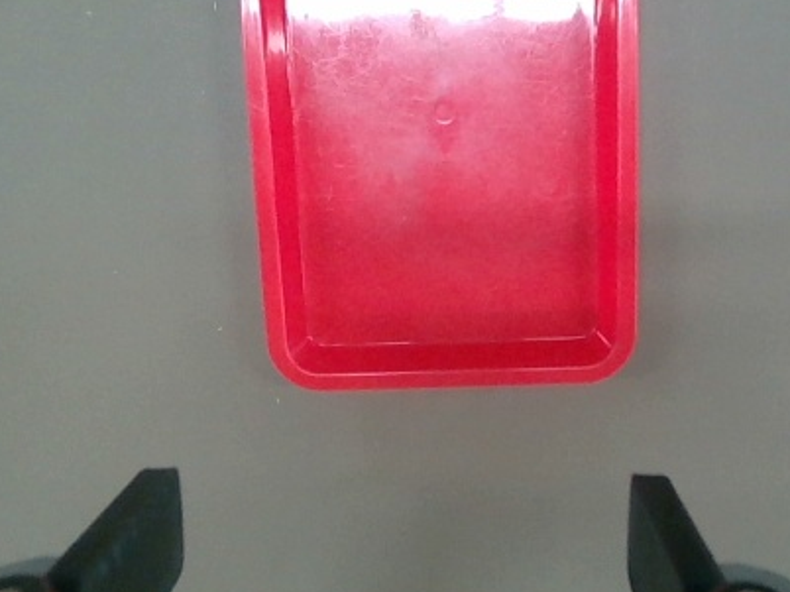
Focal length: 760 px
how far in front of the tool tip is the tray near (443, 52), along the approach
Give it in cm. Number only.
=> 39
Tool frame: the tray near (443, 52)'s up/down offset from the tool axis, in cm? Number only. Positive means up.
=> 13
